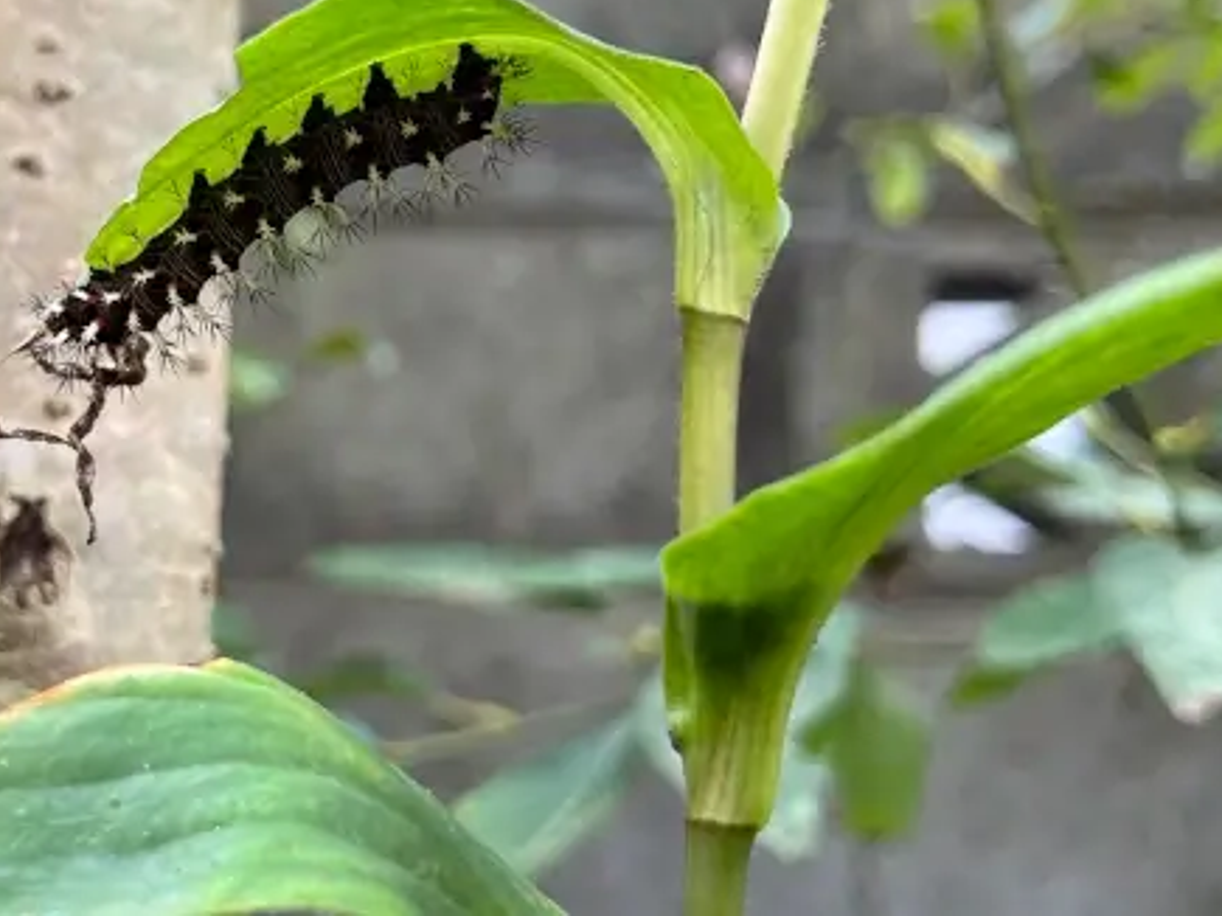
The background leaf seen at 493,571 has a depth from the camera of 0.473 m.
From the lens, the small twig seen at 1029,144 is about 0.534 m away.
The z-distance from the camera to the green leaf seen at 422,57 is 0.254 m.
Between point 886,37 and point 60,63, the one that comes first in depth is point 60,63.
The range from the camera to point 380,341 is 0.740 m.
